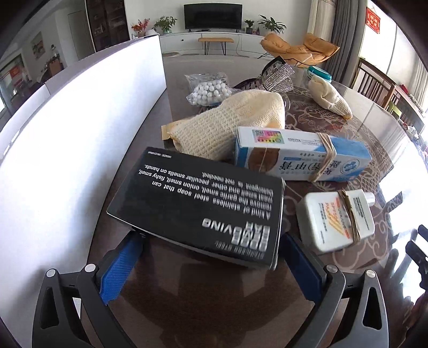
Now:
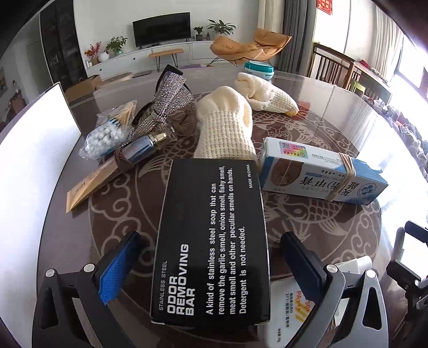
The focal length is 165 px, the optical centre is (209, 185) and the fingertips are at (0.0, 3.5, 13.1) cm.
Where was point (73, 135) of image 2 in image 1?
[161, 85]
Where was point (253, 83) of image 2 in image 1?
[327, 86]
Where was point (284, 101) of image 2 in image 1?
[343, 106]
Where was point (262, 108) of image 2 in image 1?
[328, 107]
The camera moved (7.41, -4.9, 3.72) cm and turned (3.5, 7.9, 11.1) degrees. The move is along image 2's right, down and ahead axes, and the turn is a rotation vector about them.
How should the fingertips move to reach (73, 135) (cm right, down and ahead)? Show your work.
In image 1: (161, 85)
Lens distortion: too large to triangulate
Estimated depth ≈ 17.7 cm
Right of the camera ≈ -20.7 cm
Down from the camera ≈ -7.7 cm
Offset = (right, down, depth) - fingertips = (-20.7, -7.7, 17.7) - (0.0, 3.5, 13.1) = (-20.7, -11.2, 4.6) cm
Between the fingers? no
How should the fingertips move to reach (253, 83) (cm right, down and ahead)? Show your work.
In image 1: (327, 86)
Lens distortion: too large to triangulate
Estimated depth ≈ 17.3 cm
Right of the camera ≈ 5.6 cm
Down from the camera ≈ -12.9 cm
Offset = (right, down, depth) - fingertips = (5.6, -12.9, 17.3) - (0.0, 3.5, 13.1) = (5.6, -16.4, 4.2) cm
Between the fingers? no
